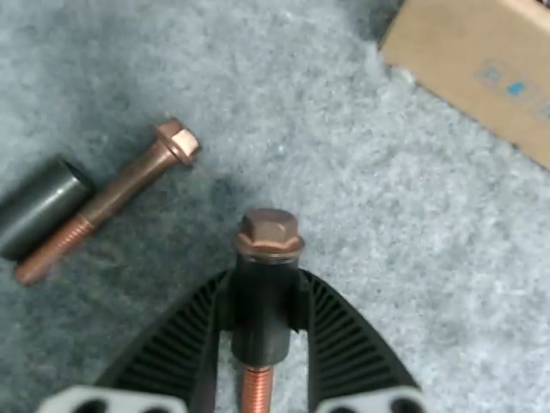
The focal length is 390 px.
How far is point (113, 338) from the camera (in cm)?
12.6
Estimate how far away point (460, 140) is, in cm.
14.8
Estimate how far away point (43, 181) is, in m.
0.122
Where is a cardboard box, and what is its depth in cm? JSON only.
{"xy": [481, 64], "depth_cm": 12.4}
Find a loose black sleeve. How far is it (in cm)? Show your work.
Position in the image: (39, 207)
Edges: (18, 187), (55, 228)
Apparent size = √((55 - 18)² + (228 - 187)²) = 55 px
Real size ≈ 1.7 cm
Distance from the camera = focal length × real size / apparent size = 390 × 1.7 / 55 = 12.1 cm
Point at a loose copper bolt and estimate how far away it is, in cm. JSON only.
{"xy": [107, 200], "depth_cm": 12.5}
